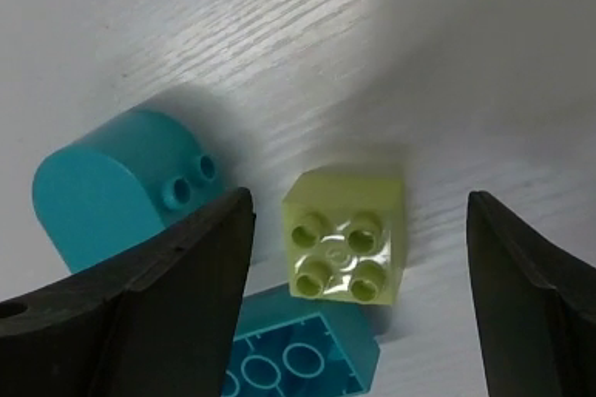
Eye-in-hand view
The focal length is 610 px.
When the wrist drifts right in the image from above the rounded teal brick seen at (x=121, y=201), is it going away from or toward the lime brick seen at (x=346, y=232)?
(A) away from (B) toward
(B) toward

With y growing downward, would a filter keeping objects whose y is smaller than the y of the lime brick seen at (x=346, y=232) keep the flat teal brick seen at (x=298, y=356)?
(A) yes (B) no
(B) no

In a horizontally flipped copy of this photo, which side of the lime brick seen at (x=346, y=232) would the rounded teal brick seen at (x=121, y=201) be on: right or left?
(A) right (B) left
(A) right

